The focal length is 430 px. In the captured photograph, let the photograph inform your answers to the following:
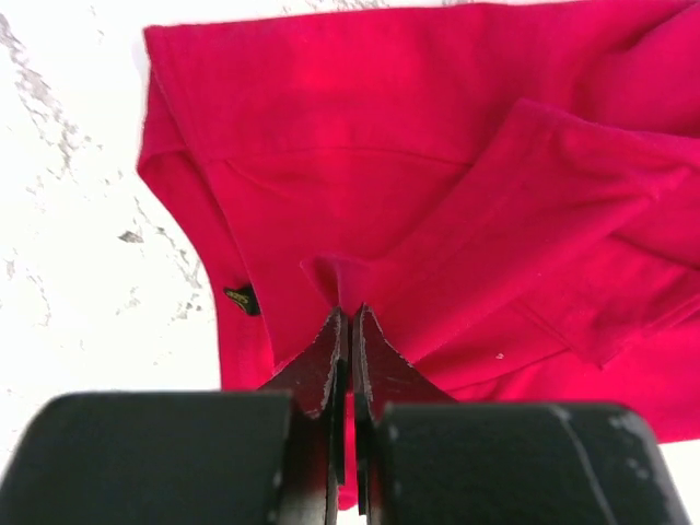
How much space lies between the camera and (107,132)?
213mm

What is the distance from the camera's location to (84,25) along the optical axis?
0.204m

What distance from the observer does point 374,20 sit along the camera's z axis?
0.188m

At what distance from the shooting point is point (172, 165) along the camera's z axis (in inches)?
8.02

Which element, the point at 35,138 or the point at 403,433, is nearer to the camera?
the point at 403,433

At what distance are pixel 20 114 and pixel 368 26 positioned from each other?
179 mm

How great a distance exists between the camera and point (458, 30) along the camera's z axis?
18.7cm

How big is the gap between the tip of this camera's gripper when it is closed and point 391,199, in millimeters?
73

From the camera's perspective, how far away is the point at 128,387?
237mm

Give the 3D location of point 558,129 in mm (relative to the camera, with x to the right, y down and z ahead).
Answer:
(85, -57, 179)

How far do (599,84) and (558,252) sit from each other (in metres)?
0.074

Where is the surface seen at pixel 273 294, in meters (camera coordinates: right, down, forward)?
(-0.039, 0.014, 0.202)

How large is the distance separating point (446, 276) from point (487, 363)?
5.1cm

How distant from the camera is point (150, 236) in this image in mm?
221

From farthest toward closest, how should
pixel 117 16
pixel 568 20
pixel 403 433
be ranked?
pixel 117 16 → pixel 568 20 → pixel 403 433

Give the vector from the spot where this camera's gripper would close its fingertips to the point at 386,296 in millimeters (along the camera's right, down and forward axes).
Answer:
(16, -3, 50)

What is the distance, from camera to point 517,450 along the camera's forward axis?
0.031m

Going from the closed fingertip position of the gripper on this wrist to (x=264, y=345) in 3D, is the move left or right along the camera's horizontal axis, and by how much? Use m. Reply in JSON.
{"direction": "left", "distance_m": 0.045}

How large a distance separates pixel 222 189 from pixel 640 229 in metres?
0.195

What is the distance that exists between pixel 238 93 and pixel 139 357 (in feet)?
0.491

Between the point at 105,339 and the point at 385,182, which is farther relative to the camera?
the point at 105,339

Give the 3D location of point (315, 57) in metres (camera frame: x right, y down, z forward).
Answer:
(-0.018, -0.092, 0.190)

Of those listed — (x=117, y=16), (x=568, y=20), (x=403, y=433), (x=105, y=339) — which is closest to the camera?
(x=403, y=433)

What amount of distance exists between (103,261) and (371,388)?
201 millimetres

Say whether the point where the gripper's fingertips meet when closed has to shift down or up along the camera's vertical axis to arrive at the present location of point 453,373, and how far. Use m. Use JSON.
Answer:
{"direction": "down", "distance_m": 0.035}

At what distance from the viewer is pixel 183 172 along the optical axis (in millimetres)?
205
